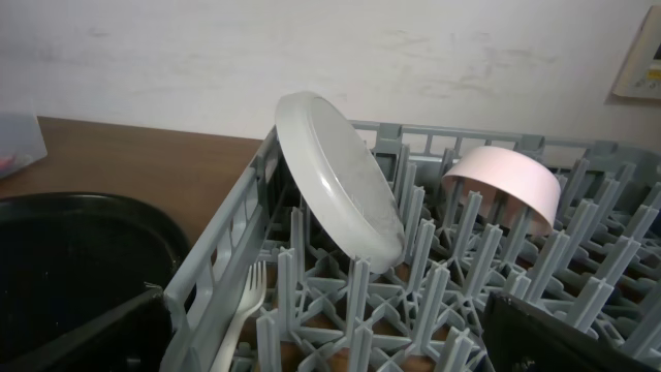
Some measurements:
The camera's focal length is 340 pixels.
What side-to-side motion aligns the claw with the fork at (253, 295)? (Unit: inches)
That's 2.5 inches left.
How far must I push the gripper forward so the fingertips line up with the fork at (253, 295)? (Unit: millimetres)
Still 148 millimetres.
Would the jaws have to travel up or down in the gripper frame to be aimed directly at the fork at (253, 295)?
You'd move down.
